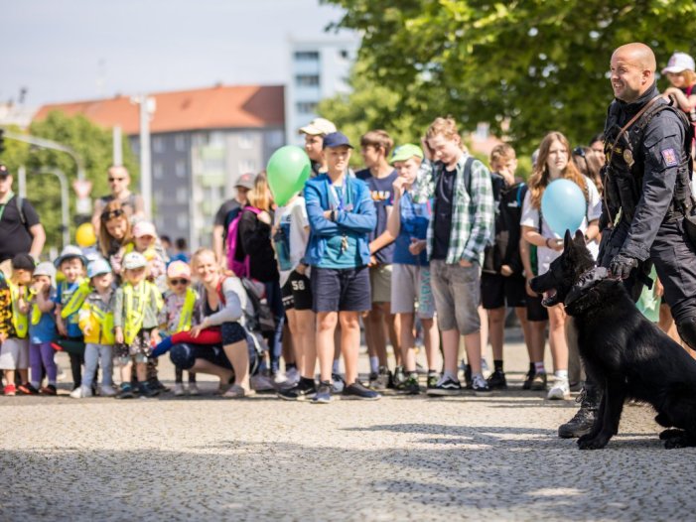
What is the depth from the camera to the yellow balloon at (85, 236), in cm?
1750.0
